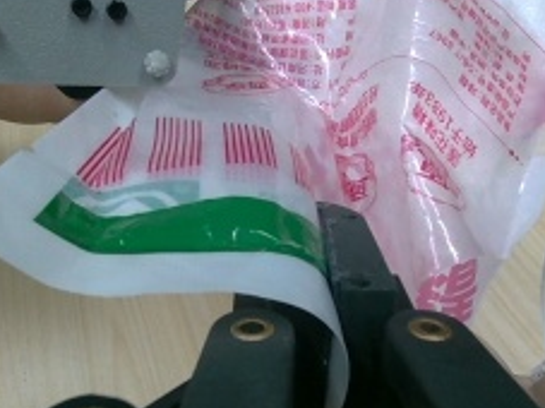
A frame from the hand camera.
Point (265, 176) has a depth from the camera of 5 inches.
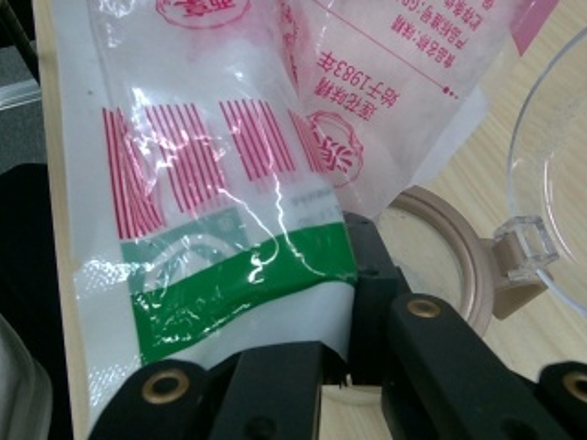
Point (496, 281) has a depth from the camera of 6 inches.
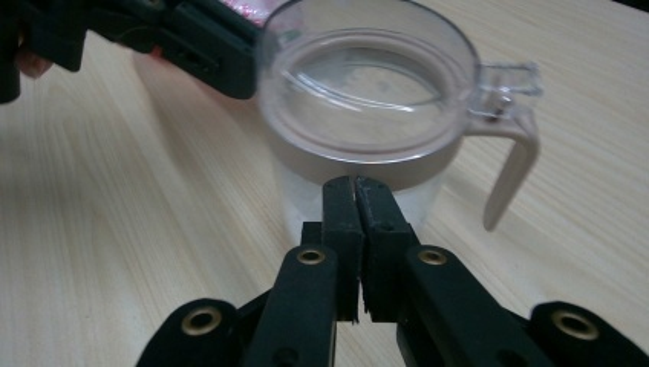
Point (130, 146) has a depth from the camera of 9 inches.
